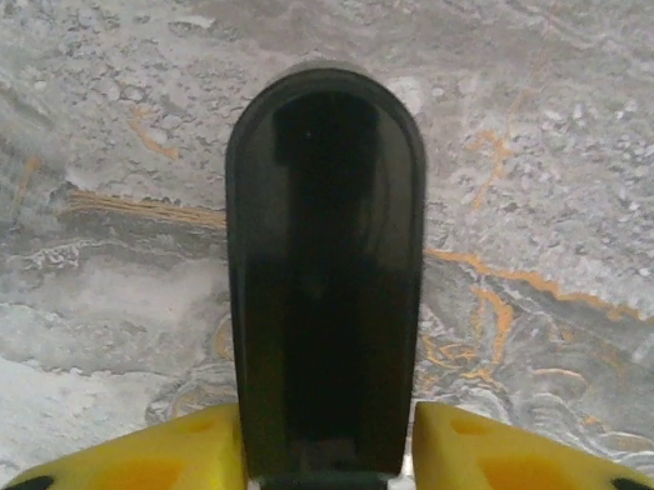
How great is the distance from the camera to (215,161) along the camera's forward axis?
123 millimetres

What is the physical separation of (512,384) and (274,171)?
0.101m

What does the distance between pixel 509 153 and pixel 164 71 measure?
88 mm

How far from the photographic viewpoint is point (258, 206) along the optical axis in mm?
68

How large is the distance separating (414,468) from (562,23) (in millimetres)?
109

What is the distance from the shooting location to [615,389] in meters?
0.135

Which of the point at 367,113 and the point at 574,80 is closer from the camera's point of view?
the point at 367,113

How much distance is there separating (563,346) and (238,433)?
0.094 m

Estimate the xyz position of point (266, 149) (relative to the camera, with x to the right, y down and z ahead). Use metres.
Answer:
(-0.008, -0.013, 0.066)

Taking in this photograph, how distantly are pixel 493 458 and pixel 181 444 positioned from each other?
0.045 meters

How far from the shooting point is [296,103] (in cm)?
6.5

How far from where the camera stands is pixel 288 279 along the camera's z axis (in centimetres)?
7.1

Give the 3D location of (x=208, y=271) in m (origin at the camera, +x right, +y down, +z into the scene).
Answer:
(-0.031, 0.007, 0.127)

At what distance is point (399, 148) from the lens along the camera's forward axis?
66mm

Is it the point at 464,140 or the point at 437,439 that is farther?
the point at 464,140

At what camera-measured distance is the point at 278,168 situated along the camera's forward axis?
0.067m

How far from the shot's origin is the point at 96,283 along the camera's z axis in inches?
4.96

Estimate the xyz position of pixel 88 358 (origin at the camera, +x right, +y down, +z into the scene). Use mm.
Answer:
(-63, 30, 129)

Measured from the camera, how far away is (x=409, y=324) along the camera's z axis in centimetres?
7.4

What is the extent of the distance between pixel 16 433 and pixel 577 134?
16.8 centimetres

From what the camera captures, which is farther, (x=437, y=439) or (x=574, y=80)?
(x=574, y=80)
